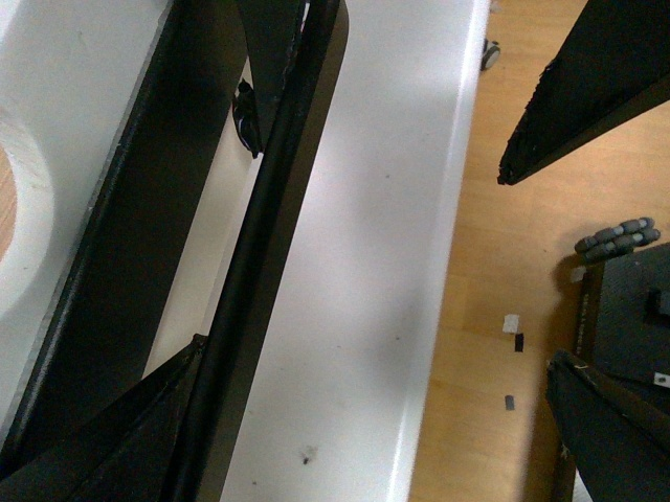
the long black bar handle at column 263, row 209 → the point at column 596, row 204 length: 39 inches
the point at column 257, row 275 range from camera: 3 inches
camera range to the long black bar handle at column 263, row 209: 3 inches
